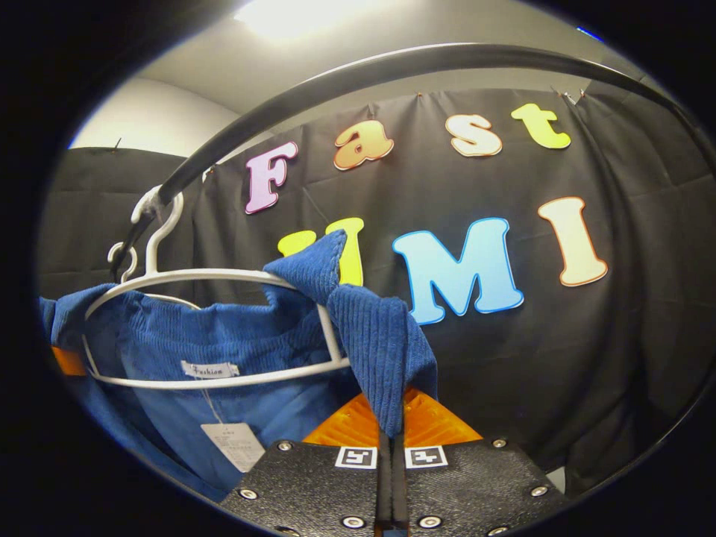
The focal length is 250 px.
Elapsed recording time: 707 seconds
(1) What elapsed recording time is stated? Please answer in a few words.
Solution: 707 seconds
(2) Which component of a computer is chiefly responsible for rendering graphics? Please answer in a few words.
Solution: The graphics processing unit (GPU)
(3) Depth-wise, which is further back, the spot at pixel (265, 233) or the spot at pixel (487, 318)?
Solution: the spot at pixel (265, 233)
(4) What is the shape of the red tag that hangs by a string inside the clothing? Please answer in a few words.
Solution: The tag is white and roughly rectangular.
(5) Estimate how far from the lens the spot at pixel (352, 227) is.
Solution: ~74.9 centimetres
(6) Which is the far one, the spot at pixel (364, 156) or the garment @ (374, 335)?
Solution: the spot at pixel (364, 156)
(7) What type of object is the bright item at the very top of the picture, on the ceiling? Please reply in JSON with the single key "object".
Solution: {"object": "ceiling light"}
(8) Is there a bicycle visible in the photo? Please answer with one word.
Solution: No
